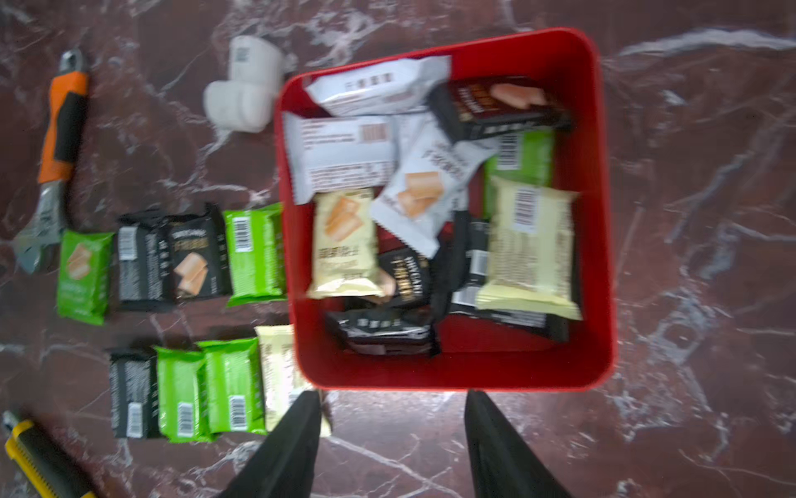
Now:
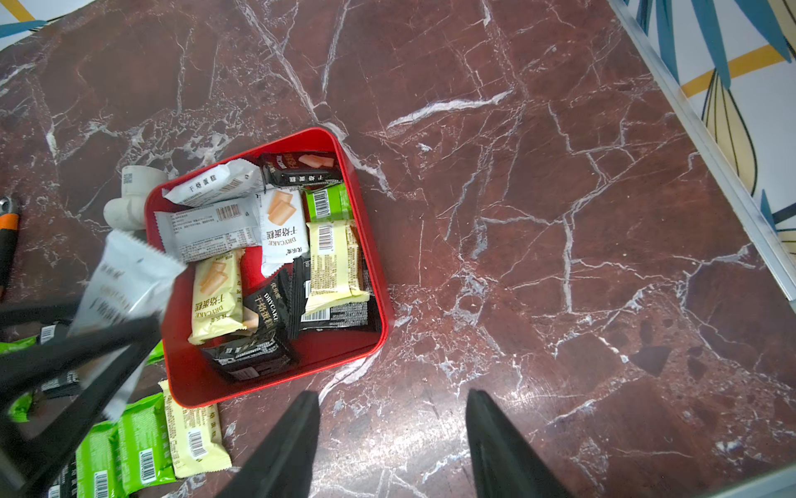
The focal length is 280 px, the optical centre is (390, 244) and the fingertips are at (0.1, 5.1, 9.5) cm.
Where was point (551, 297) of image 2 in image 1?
out of view
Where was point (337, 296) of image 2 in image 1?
[530, 295]
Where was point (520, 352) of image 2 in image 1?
[734, 413]
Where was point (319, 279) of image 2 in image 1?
[510, 265]
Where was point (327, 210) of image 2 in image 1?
[515, 161]
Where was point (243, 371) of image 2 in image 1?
[369, 346]
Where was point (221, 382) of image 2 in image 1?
[332, 347]
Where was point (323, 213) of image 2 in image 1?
[509, 164]
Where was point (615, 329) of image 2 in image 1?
out of view
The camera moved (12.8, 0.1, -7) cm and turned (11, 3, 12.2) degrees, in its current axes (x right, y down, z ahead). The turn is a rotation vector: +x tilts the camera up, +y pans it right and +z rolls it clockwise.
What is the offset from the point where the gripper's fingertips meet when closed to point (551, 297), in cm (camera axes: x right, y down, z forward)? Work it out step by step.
Match in image 1: out of view, so can't triangulate
Depth ≈ 25.7 cm
Right of the camera ≈ 14.8 cm
Down from the camera ≈ 4.5 cm
Offset = (right, down, depth) − fingertips = (14.8, 4.5, 25.7) − (0.1, 5.1, 9.5) = (14.7, -0.6, 16.2) cm
Between the fingers? no
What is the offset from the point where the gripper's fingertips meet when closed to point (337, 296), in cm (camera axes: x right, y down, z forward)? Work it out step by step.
Match in image 1: (530, 295)
Lens distortion: small
Corrected for the turn = (530, 295) rotated by (-11, -3, -12.2) degrees = (531, 320)
Parallax in x = 531 − 337 = 194 px
Pixels from centre = 531 − 390 = 141 px
Depth = (focal length × move right − pixels from centre × move ahead) / parallax = (280 × 12.8 − 141 × (-7)) / 194 = (3584 − (-987)) / 194 = 4571 / 194 = 23.6 cm
Right of the camera ≈ -4.5 cm
Down from the camera ≈ 4.0 cm
Offset = (right, down, depth) − fingertips = (-4.5, 4.0, 23.6) − (0.1, 5.1, 9.5) = (-4.6, -1.1, 14.1) cm
Between the fingers? no
